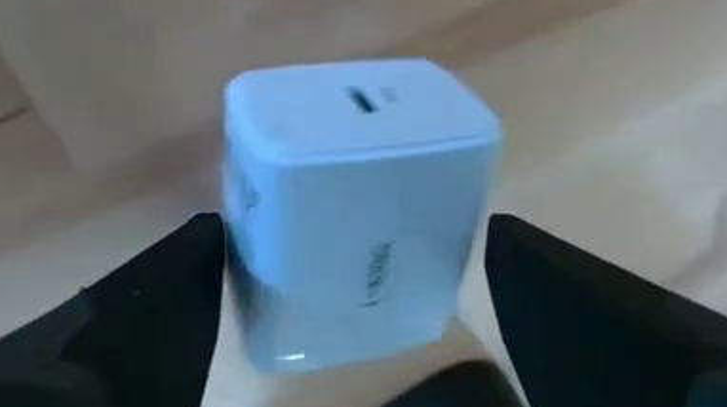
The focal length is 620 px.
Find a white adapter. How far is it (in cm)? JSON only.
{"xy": [362, 139], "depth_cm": 8.3}
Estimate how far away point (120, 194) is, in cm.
10.9
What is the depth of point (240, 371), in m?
0.147
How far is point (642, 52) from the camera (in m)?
0.136
